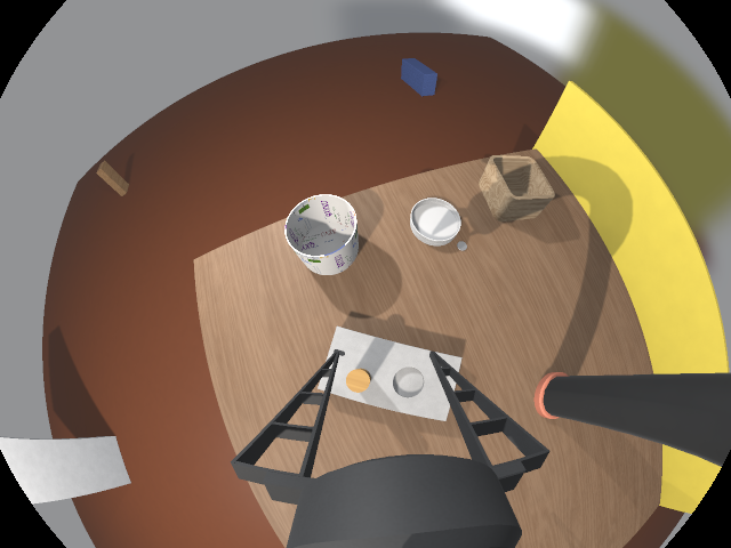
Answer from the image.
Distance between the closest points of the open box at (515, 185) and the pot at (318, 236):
28.9 cm
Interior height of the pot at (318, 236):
8.4 cm
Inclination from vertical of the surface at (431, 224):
90°
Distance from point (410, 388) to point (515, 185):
50.4 cm
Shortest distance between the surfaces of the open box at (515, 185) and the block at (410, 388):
30.0 cm
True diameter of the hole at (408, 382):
4.7 cm
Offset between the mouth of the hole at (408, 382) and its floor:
0.9 cm
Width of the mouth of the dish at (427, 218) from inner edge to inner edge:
9.5 cm
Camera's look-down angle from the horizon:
69°
